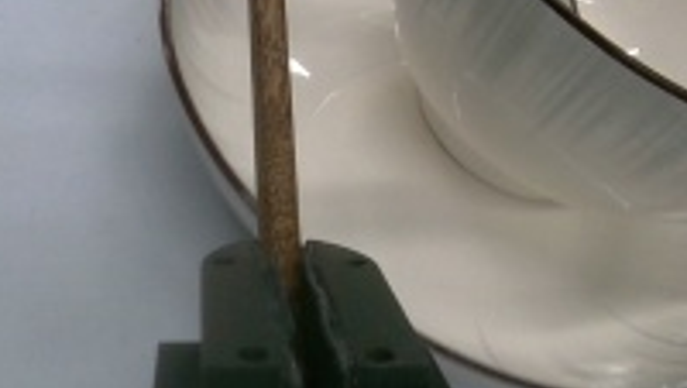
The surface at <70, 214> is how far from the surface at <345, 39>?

10.5 centimetres.

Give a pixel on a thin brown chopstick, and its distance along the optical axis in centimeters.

<269, 66>, 13.1 centimetres

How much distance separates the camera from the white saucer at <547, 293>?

20.6 centimetres.

